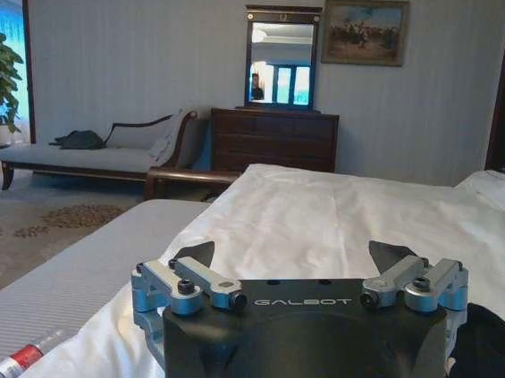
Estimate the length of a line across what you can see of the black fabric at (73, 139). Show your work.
True size ≈ 47.9 cm
Edge pixels: (54, 139), (102, 139)
Size in pixels = 102 − 54 = 48 px
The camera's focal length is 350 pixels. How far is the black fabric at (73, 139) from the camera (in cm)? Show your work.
Depth = focal length × true size / size in pixels = 350 × 47.9 / 48 = 349.3 cm
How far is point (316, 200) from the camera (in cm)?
116.4
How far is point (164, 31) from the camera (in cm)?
352.3
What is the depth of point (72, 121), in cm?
375.6
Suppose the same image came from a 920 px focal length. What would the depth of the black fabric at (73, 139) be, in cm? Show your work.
Depth = focal length × true size / size in pixels = 920 × 47.9 / 48 = 918.1 cm
